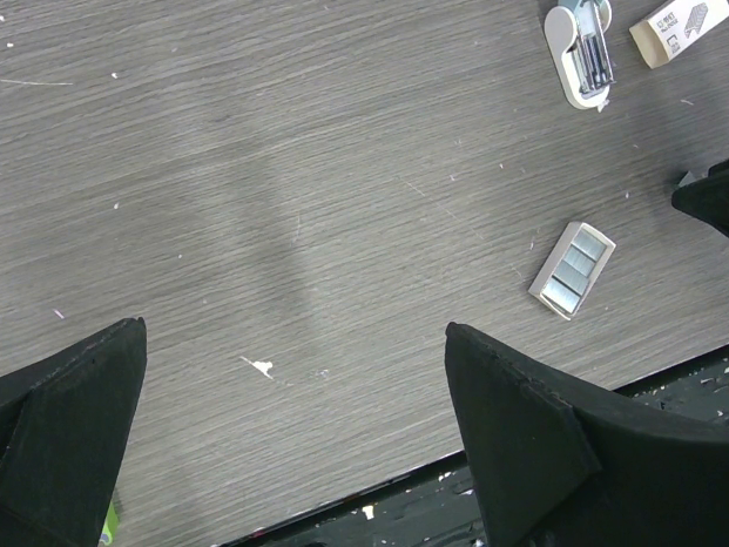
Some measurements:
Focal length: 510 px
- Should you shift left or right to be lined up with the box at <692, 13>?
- Right!
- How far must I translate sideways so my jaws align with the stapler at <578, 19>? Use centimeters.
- Should be 16.8 centimeters to the right.
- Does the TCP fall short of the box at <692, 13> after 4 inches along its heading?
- Yep.
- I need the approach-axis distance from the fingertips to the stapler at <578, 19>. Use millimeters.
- Around 226 millimeters forward.
